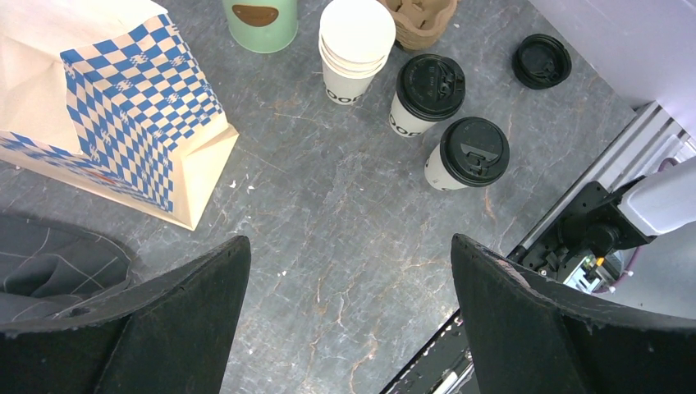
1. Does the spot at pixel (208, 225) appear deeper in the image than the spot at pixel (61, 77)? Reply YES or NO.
YES
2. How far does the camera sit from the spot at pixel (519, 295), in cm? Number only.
8.7
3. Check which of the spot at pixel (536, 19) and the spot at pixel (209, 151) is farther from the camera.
spot at pixel (536, 19)
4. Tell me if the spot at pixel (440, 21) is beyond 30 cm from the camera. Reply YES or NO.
YES
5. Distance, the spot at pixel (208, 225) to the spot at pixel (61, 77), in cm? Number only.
28.5
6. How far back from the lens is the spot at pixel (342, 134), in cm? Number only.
53.7
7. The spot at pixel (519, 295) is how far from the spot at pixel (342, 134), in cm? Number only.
46.9
